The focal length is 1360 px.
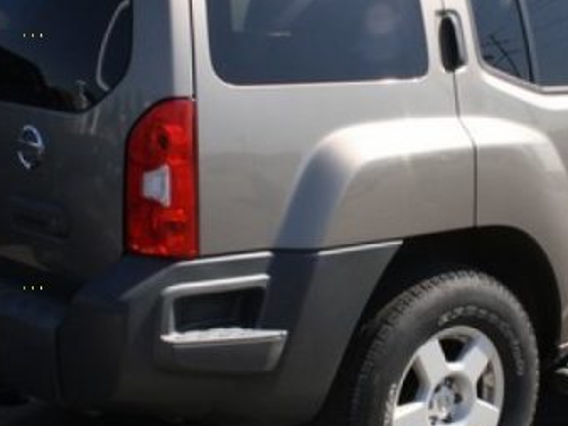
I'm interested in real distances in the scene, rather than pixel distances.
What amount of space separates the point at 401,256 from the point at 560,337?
31.0 inches

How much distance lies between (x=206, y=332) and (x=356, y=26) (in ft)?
3.22

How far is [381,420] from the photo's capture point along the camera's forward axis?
394 centimetres

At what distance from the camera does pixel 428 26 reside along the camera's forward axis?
13.2 feet

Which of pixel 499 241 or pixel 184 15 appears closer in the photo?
pixel 184 15

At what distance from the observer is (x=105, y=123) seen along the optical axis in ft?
12.0

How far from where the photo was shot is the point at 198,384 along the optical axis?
12.0 feet

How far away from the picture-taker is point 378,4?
394 centimetres

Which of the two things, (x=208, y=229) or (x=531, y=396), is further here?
(x=531, y=396)

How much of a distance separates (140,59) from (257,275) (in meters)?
0.65

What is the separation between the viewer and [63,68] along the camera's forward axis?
12.5 feet

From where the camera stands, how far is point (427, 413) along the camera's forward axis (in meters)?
4.09

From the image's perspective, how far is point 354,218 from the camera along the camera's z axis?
12.3 feet

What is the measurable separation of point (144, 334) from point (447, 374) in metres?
1.05

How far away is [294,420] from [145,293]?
60 centimetres

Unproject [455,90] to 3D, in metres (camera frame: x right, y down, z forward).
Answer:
(0.51, -0.37, 4.04)

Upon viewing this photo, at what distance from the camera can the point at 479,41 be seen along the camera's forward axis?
414cm

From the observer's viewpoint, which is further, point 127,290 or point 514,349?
point 514,349

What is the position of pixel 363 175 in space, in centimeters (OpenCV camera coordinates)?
(22, -10, 376)

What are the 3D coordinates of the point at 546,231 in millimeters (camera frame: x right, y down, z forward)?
(830, 59, 4261)

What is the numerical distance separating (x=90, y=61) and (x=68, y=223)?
1.47 ft
